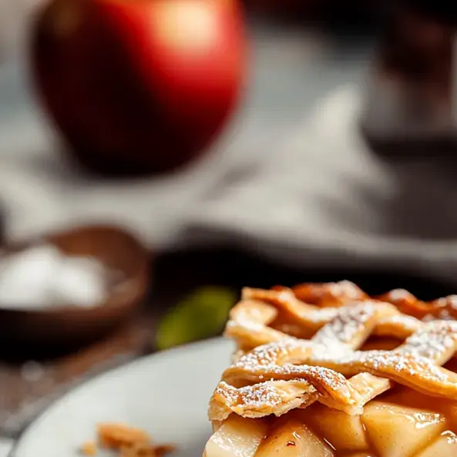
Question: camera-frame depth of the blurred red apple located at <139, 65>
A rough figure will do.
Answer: It's 76 centimeters away.

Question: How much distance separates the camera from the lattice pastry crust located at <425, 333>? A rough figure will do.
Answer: I'd say 54 centimeters.

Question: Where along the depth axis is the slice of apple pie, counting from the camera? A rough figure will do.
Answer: Roughly 51 centimeters from the viewpoint.

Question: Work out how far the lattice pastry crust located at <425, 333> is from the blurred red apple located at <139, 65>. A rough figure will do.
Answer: roughly 27 centimeters

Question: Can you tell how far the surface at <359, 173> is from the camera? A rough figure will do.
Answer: Approximately 76 centimeters.

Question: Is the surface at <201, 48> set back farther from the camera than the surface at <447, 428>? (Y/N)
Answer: Y.

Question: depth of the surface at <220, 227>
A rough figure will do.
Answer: Close to 71 centimeters.

